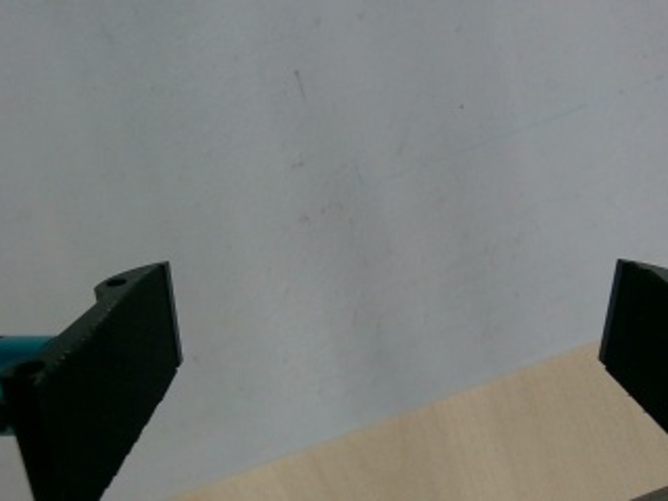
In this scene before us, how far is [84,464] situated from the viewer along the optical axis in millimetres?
64

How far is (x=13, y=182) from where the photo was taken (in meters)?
0.22

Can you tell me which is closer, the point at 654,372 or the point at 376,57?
the point at 654,372

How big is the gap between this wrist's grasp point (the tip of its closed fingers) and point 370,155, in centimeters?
13.3

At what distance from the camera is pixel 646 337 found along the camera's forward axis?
88 mm

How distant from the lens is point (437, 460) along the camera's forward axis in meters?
0.27

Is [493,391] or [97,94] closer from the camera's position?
[97,94]

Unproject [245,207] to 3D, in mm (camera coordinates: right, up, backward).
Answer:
(-45, 22, -230)

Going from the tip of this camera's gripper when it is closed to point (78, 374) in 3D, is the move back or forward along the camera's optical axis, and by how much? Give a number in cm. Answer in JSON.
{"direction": "back", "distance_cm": 4.9}

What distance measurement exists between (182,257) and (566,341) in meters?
0.21

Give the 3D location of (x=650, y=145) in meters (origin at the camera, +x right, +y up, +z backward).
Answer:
(0.172, 0.057, -0.243)

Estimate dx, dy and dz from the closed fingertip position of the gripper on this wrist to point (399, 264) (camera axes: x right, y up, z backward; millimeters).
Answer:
(25, 1, -128)

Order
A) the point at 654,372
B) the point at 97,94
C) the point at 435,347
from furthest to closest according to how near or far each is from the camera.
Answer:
the point at 435,347, the point at 97,94, the point at 654,372

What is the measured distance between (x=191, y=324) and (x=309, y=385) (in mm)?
71

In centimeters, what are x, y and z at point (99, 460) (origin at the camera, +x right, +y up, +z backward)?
(-3.5, -3.2, -6.8)

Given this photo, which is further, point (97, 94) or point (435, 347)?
point (435, 347)

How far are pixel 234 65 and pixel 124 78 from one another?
0.05 metres

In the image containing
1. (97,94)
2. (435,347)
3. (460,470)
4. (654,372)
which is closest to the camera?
(654,372)

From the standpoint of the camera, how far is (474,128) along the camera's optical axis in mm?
234

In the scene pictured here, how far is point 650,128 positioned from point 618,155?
0.02 m

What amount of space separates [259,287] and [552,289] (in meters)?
0.16

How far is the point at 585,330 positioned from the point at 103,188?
0.27 meters

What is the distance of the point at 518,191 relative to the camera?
0.789ft

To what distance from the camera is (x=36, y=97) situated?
214 mm

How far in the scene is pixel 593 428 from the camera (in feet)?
0.89

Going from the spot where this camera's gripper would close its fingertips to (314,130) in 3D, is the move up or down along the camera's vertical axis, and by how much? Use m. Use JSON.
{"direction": "up", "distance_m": 0.069}

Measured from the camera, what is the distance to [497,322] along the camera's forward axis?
0.25 meters
